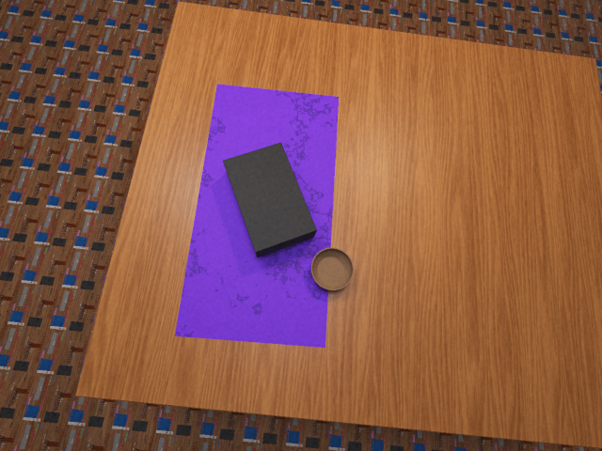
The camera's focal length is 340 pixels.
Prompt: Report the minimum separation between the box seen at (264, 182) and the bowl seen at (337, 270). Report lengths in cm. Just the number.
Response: 4

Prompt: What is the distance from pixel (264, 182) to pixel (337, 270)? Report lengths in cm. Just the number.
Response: 25

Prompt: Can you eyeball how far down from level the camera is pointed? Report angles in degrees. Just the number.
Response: 74

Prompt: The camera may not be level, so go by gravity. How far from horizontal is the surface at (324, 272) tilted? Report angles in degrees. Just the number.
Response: 1

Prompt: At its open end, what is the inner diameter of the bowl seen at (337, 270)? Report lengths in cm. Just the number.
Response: 9

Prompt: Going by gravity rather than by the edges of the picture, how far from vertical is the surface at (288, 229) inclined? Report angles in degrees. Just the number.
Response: 90

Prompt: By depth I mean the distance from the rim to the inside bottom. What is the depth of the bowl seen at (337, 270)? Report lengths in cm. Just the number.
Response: 2

